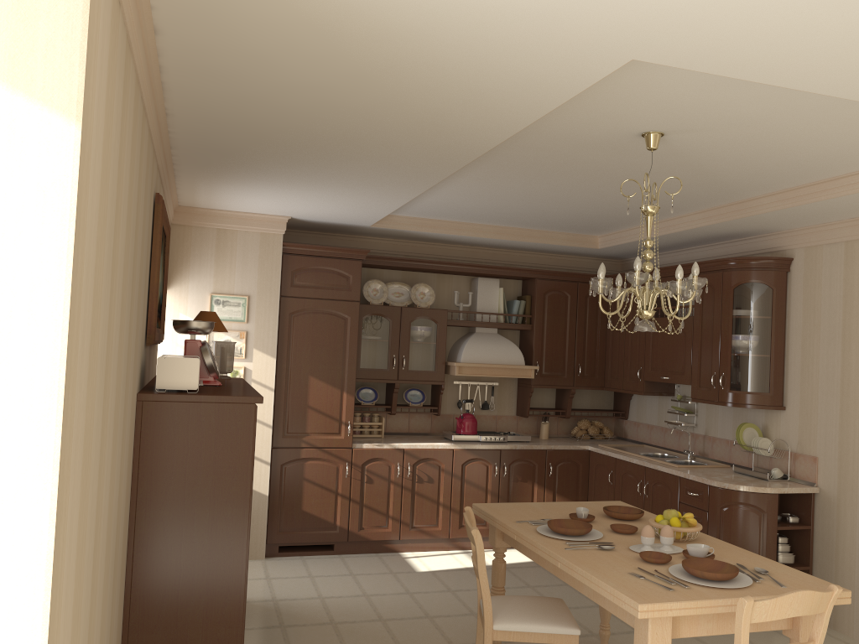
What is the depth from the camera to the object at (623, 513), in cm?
377.9
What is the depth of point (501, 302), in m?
6.503
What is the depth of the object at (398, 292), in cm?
623.7
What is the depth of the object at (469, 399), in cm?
652.1
